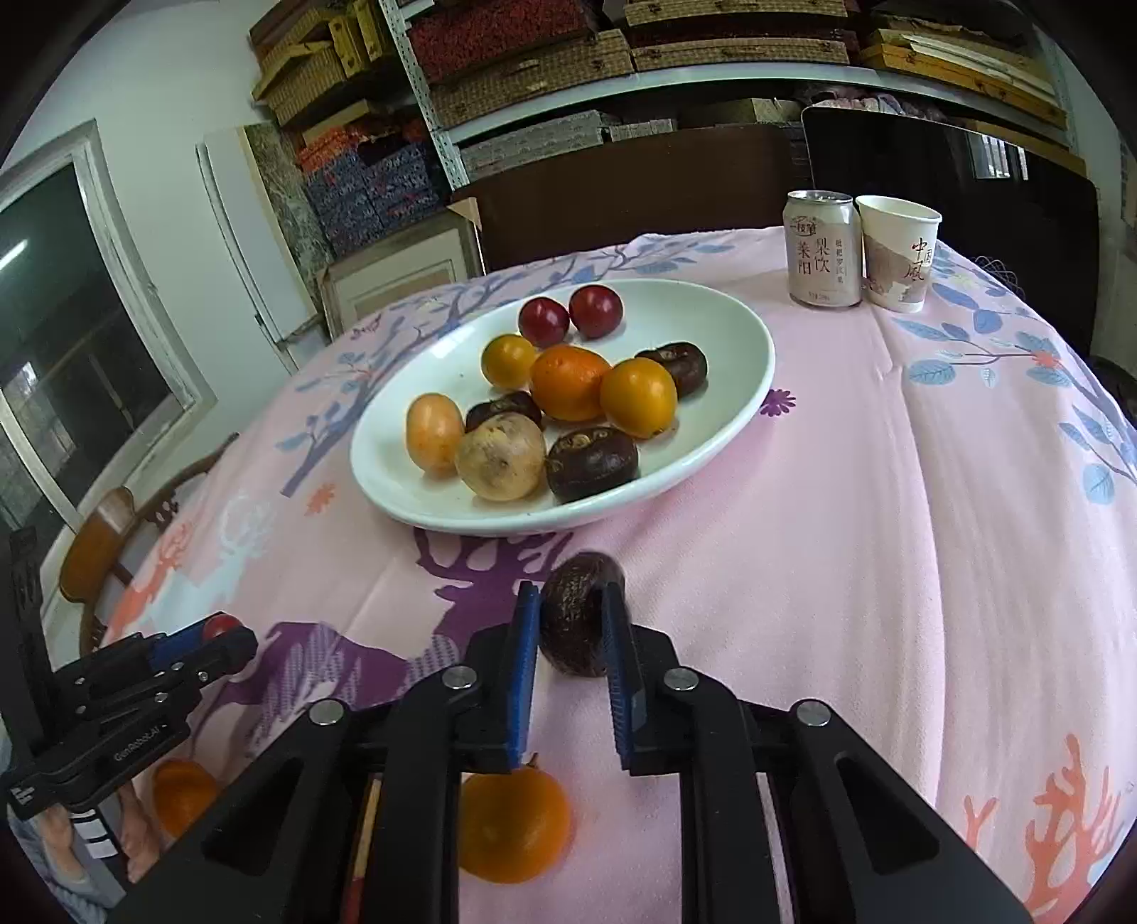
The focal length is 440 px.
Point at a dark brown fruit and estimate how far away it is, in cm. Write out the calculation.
Pixel: (590, 460)
Edge pixels: (547, 475), (635, 445)
Size in pixels = √((635 - 547)² + (475 - 445)²) = 93 px
Real size ≈ 4.0 cm
Depth = focal length × real size / size in pixels = 440 × 4.0 / 93 = 18.9 cm
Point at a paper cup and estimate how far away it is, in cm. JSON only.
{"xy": [902, 229], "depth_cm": 20.4}
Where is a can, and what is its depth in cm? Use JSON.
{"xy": [823, 222], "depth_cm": 23.7}
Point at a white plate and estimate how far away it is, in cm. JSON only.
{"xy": [661, 309], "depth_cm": 30.3}
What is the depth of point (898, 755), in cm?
8.8
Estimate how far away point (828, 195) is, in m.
0.247
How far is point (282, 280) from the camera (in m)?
1.134
